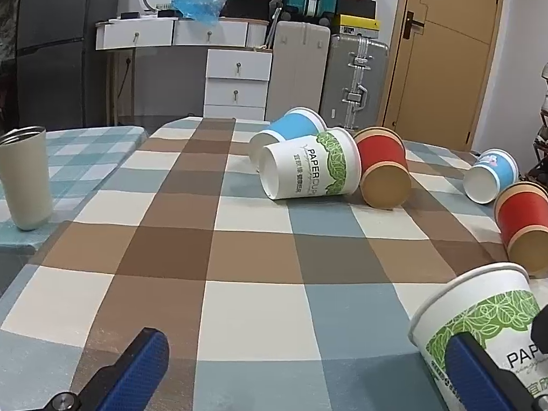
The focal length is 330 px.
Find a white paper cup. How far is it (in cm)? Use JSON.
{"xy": [312, 165], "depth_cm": 33.0}
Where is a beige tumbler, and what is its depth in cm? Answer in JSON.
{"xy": [31, 185], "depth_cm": 36.5}
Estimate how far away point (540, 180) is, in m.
1.85
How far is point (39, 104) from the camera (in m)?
1.58
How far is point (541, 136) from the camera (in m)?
1.82
